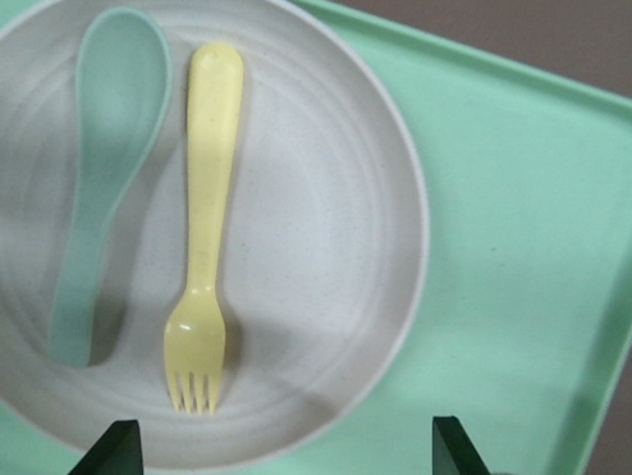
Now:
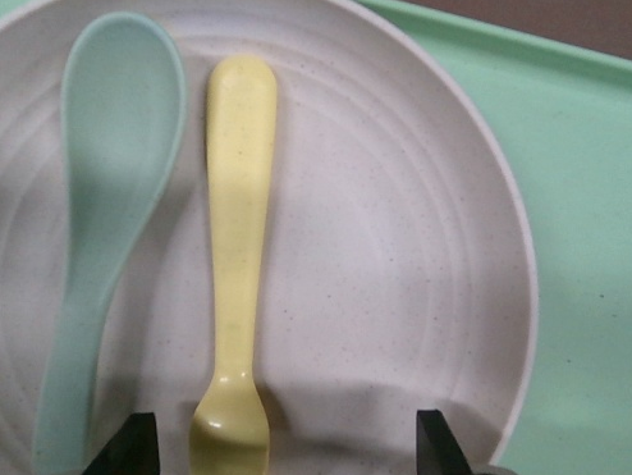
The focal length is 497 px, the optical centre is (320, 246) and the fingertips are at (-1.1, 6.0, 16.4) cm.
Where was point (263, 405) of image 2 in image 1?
[221, 314]
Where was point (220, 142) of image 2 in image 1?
[197, 111]
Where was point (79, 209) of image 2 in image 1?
[87, 156]
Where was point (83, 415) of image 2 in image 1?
[86, 319]
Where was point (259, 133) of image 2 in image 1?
[227, 106]
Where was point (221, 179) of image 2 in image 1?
[197, 140]
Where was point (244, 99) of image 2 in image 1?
[217, 78]
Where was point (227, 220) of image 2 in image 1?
[200, 172]
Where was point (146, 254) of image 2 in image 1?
[138, 194]
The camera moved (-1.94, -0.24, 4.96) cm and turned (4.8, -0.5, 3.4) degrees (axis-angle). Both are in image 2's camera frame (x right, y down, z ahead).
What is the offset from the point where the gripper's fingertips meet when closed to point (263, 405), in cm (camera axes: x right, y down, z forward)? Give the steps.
Same point in image 1: (221, 314)
Lens distortion: small
With the camera's turn undone = (221, 314) rotated by (-4.8, 0.5, -3.4) degrees = (229, 363)
Parallax in y = 363 - 405 = -42 px
Pixels from centre = 363 - 246 = 117 px
Depth = (focal length * move down - pixels from centre * move ahead) / parallax = (497 * (-0.24) - 117 * 4.96) / (-42) = (-119.28 - 580.32) / (-42) = -699.6 / (-42) = 16.7 cm
Right of the camera = (x - centre x) * depth / focal length = (263 - 320) * 16.7 / 497 = -1.9 cm
Down from the camera = (y - centre y) * depth / focal length = (405 - 246) * 16.7 / 497 = 5.3 cm
From the fingertips = (right, down, depth) - fingertips = (-1.9, 5.3, 16.7) - (-1.1, 6.0, 16.4) = (-0.8, -0.7, 0.3) cm
Between the fingers? yes
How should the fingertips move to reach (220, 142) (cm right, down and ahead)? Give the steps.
Same point in image 1: (197, 111)
Lens distortion: small
With the camera's turn undone = (197, 111) rotated by (-4.8, 0.5, -3.4) degrees = (197, 162)
Parallax in x = 197 - 220 = -23 px
Pixels from centre = 197 - 320 = -123 px
Depth = (focal length * move right - pixels from centre * move ahead) / parallax = (497 * (-1.94) - (-123) * 4.96) / (-23) = (-964.18 - (-610.08)) / (-23) = -354.1 / (-23) = 15.4 cm
Right of the camera = (x - centre x) * depth / focal length = (220 - 320) * 15.4 / 497 = -3.1 cm
Down from the camera = (y - centre y) * depth / focal length = (142 - 246) * 15.4 / 497 = -3.2 cm
From the fingertips = (right, down, depth) - fingertips = (-3.1, -3.2, 15.4) - (-1.1, 6.0, 16.4) = (-2.0, -9.2, -1.0) cm
Between the fingers? no
